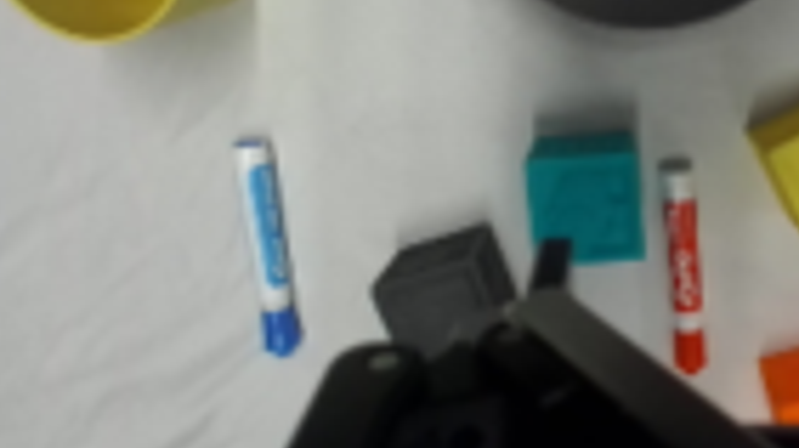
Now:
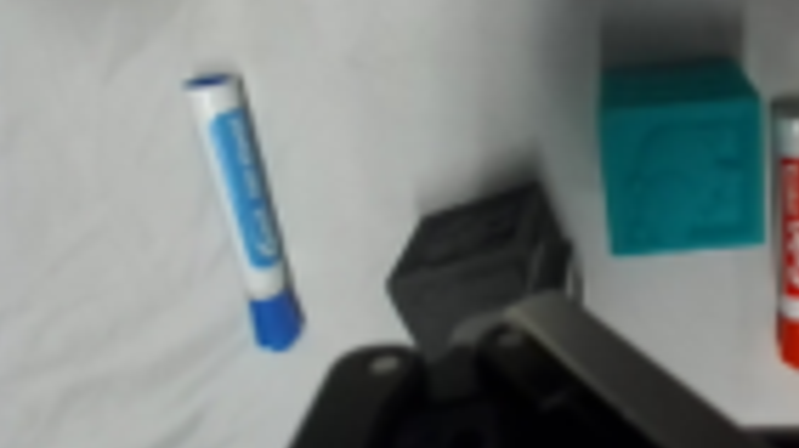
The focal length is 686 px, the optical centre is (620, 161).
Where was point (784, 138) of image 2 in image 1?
[668, 187]
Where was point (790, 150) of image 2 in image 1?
[672, 195]
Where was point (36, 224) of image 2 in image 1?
[103, 252]
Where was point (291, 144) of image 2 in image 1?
[304, 191]
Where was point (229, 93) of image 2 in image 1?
[262, 152]
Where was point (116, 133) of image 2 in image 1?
[174, 182]
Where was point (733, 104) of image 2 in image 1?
[619, 156]
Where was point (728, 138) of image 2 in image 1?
[615, 182]
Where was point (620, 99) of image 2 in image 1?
[542, 155]
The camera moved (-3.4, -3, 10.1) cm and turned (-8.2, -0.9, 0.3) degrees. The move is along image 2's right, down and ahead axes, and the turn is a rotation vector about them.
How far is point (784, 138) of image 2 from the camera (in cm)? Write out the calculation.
In image 1: (668, 187)
Lens distortion: small
Without the rotation = (668, 187) rotated by (8.2, 0.9, -0.3) degrees = (679, 88)
Disparity in x = 679 - 784 = -105 px
Pixels from centre = 679 - 620 = 59 px
Depth = (focal length × move right - pixels from centre × move ahead) / disparity = (686 × (-3.4) - 59 × 10.1) / (-105) = (-2332.4 - 595.9) / (-105) = -2928.3 / (-105) = 27.9 cm
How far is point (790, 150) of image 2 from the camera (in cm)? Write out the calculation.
In image 1: (672, 195)
Lens distortion: small
Without the rotation = (672, 195) rotated by (8.2, 0.9, -0.3) degrees = (683, 96)
Disparity in x = 683 - 790 = -107 px
Pixels from centre = 683 - 620 = 63 px
Depth = (focal length × move right - pixels from centre × move ahead) / disparity = (686 × (-3.4) - 63 × 10.1) / (-107) = (-2332.4 - 636.3) / (-107) = -2968.7 / (-107) = 27.7 cm
